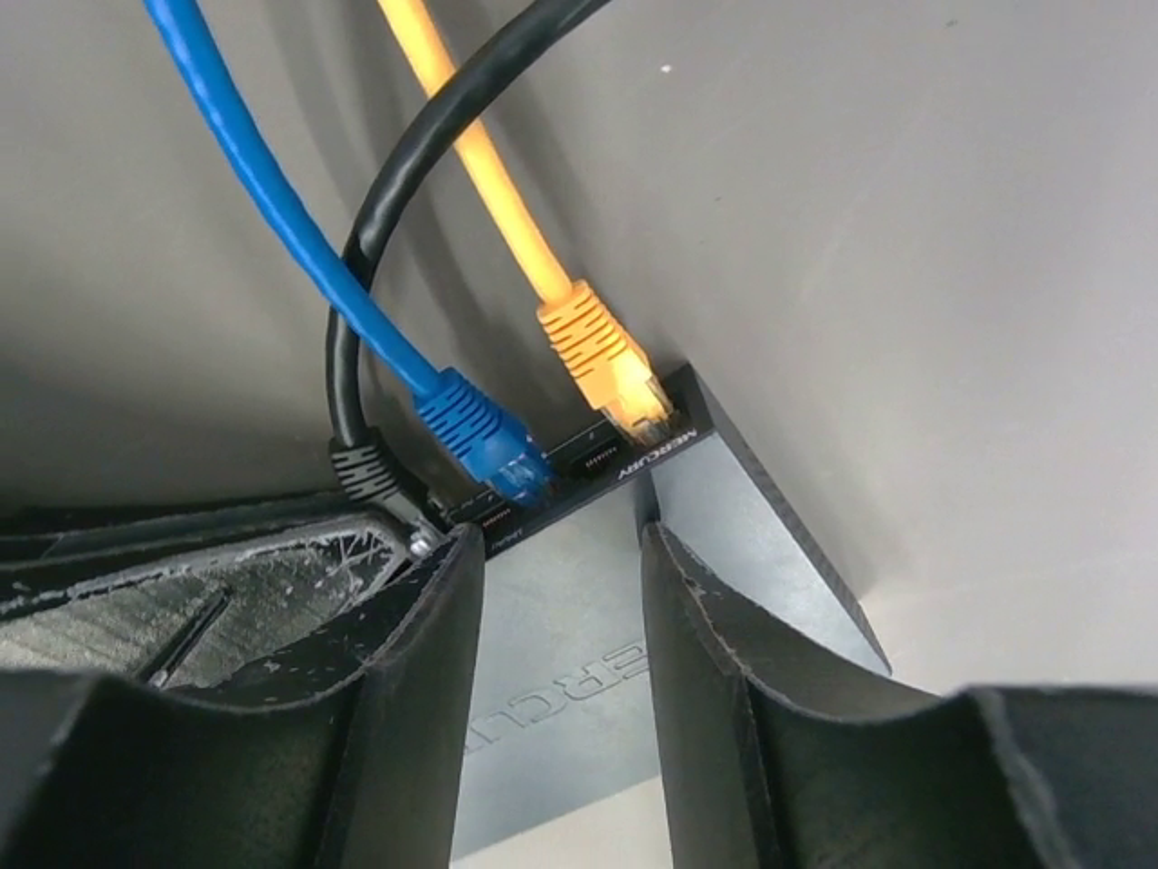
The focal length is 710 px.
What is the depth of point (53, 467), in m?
0.163
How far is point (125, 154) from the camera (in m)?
0.124
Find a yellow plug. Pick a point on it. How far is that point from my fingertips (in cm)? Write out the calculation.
Where the fingertips would meet: at (561, 537), depth ≈ 14.9 cm
Yellow plug: at (608, 366), depth ≈ 13.6 cm
Ahead = object depth - fingertip depth = 13.6 - 14.9 = -1.3 cm
Right of the fingertips ≈ 0.9 cm
Down from the fingertips ≈ -3.4 cm
Total distance = √(ahead² + right² + down²) = √((-1.3)² + 0.9² + (-3.4)²) = 3.7 cm
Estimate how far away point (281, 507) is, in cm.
15.2
